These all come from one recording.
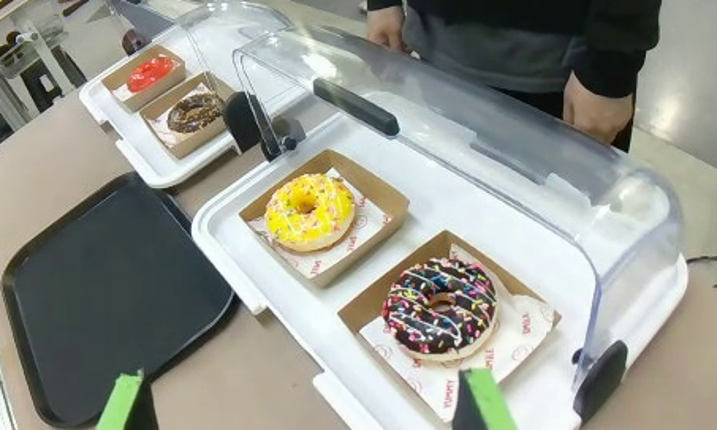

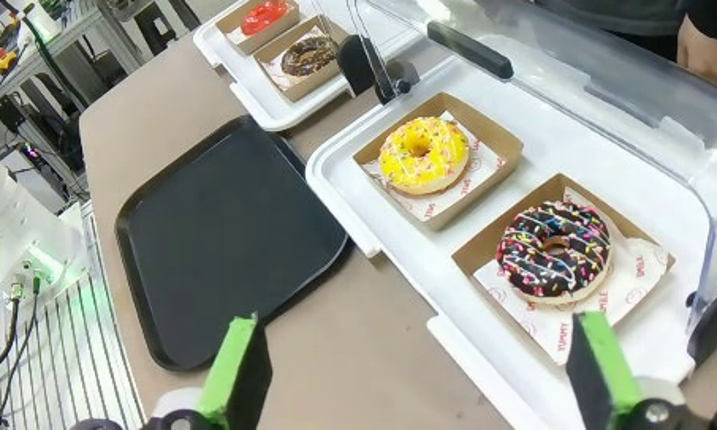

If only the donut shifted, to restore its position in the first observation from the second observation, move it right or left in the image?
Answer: left
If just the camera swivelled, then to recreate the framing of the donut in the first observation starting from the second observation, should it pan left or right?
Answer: right
